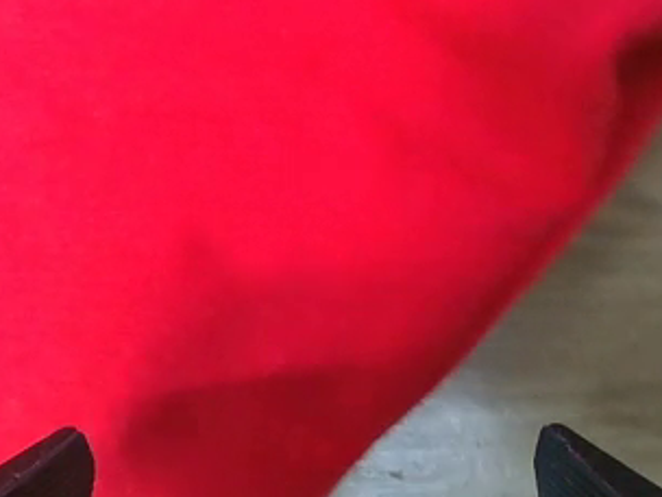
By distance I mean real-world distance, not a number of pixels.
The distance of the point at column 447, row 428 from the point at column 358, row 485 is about 0.025 m.
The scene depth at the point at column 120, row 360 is 0.164 m.
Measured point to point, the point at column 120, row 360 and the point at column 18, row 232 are 0.033 m apart.
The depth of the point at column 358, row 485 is 0.178 m.
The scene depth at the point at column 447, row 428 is 0.168 m.
